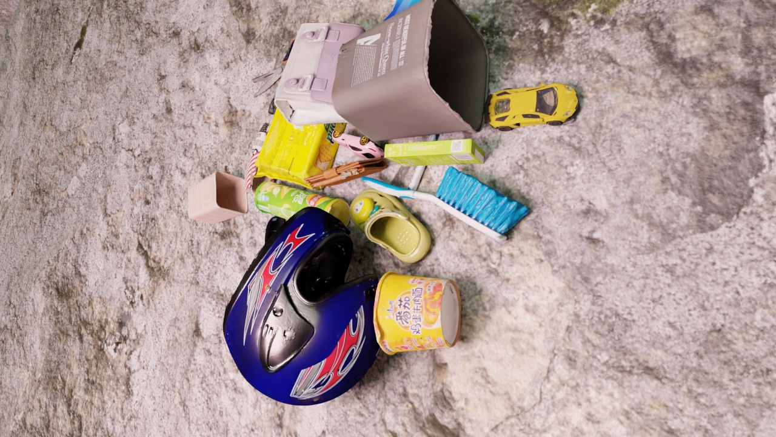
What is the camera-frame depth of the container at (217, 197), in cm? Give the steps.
Edge pixels: (187, 197), (246, 197)
Actual span across the view ≈ 13.6 cm
Span in pixels = 246 - 187 = 59 px
Focal length ≈ 560 px
Depth = focal length * actual span / span in pixels = 560 * 13.6 / 59 = 129.1 cm
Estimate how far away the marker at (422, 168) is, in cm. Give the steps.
Edge pixels: (435, 134), (412, 190)
Actual span across the view ≈ 11.2 cm
Span in pixels = sqrt((435 - 412)^2 + (190 - 134)^2) = 61 px
Depth = focal length * actual span / span in pixels = 560 * 11.2 / 61 = 102.8 cm
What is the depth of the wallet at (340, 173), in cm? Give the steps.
Edge pixels: (308, 183), (386, 161)
Actual span across the view ≈ 15.6 cm
Span in pixels = sqrt((386 - 308)^2 + (183 - 161)^2) = 81 px
Depth = focal length * actual span / span in pixels = 560 * 15.6 / 81 = 107.9 cm
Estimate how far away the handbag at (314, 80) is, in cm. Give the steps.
Edge pixels: (319, 23), (319, 123)
Actual span across the view ≈ 19.7 cm
Span in pixels = 123 - 23 = 100 px
Depth = focal length * actual span / span in pixels = 560 * 19.7 / 100 = 110.3 cm
